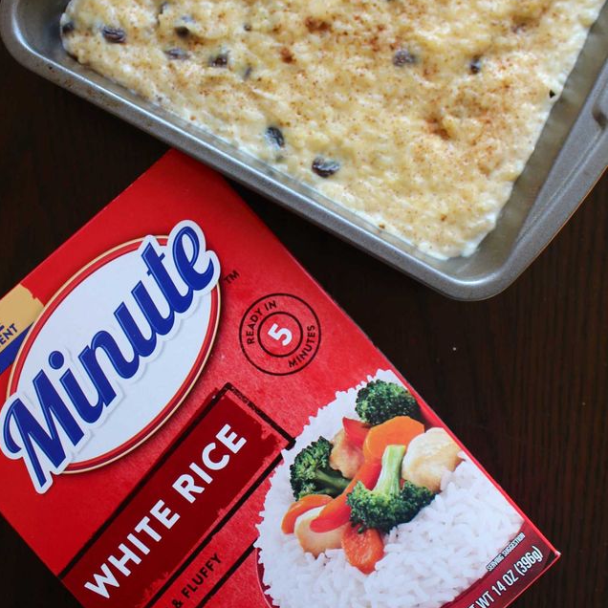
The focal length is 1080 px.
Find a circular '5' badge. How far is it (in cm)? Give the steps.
Position in the image: (280, 334)
Edges: (275, 293), (284, 375)
Apparent span = √((284 − 275)² + (375 − 293)²) = 82 px
Physical span ≈ 2.9 cm
Distance = focal length × physical span / apparent span = 1080 × 2.9 / 82 = 38.2 cm
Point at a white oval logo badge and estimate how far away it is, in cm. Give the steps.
Position in the image: (112, 355)
Edges: (26, 466), (203, 234)
Apparent span = √((203 − 26)² + (466 − 234)²) = 292 px
Physical span ≈ 10.3 cm
Distance = focal length × physical span / apparent span = 1080 × 10.3 / 292 = 38.1 cm
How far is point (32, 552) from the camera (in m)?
0.396
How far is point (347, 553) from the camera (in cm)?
37.0
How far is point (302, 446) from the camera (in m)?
0.375
